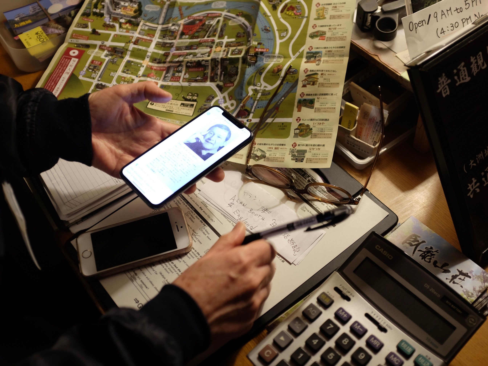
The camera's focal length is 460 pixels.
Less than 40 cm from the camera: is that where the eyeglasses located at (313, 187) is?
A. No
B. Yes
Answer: A
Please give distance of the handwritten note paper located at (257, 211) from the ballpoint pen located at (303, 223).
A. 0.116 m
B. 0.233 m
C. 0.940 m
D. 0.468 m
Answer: A
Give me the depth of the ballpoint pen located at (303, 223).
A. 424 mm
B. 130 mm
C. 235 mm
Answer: A
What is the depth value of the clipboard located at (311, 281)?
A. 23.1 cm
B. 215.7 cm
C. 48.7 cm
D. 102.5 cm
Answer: C
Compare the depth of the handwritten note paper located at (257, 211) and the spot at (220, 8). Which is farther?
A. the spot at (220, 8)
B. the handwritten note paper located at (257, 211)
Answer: A
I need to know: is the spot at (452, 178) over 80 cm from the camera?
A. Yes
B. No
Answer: B
